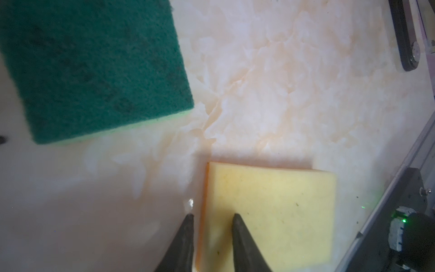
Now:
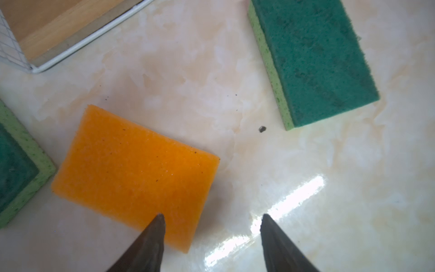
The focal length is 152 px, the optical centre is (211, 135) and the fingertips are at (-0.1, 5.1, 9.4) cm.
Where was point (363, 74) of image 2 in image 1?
[173, 65]
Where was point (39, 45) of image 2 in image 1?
out of view
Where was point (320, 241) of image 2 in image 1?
out of view
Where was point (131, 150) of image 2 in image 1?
out of view
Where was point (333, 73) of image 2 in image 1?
[121, 55]
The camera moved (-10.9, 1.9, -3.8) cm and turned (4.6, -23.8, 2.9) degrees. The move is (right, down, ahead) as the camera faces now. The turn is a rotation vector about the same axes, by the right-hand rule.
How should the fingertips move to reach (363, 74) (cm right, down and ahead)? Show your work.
In image 1: (173, 65)
Lens distortion: small
With the camera's turn undone = (173, 65) rotated by (-4.6, 23.8, -2.9) degrees = (234, 81)
Disparity in x = 234 - 363 = -129 px
Pixels from centre = 234 - 211 = 23 px
Depth = (focal length × move right - pixels from centre × move ahead) / disparity = (152 × (-10.9) - 23 × (-3.8)) / (-129) = (-1656.8 - (-87.4)) / (-129) = -1569.4 / (-129) = 12.2 cm
Right of the camera ≈ 12.2 cm
Down from the camera ≈ -4.6 cm
From the fingertips = (right, down, depth) - fingertips = (12.2, -4.6, 12.2) - (-0.1, 5.1, 9.4) = (12.3, -9.7, 2.8) cm
Between the fingers? no
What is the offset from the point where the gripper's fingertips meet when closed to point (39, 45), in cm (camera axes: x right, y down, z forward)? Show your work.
In image 1: out of view, so can't triangulate
Depth by eye ≈ 13.6 cm
Right of the camera ≈ -15.4 cm
Down from the camera ≈ -7.6 cm
From the fingertips = (right, down, depth) - fingertips = (-15.4, -7.6, 13.6) - (-0.1, 5.1, 9.4) = (-15.3, -12.7, 4.2) cm
Between the fingers? no
